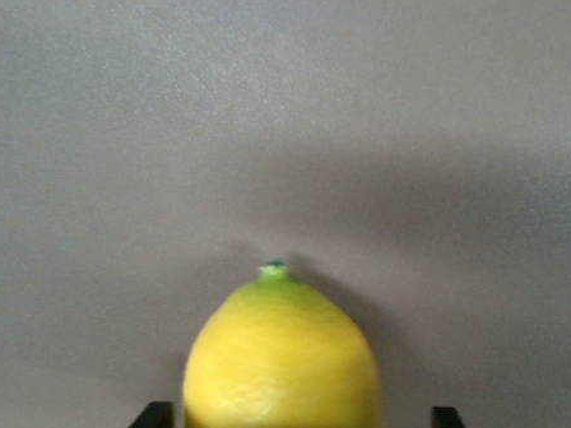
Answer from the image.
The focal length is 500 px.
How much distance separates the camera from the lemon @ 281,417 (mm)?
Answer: 126mm
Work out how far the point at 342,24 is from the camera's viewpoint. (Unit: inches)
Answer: 6.4in
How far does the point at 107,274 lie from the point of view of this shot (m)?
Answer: 0.188m
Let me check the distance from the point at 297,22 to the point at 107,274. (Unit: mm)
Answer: 112mm
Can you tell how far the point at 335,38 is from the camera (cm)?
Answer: 16.4cm
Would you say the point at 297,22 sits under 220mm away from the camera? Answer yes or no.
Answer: yes
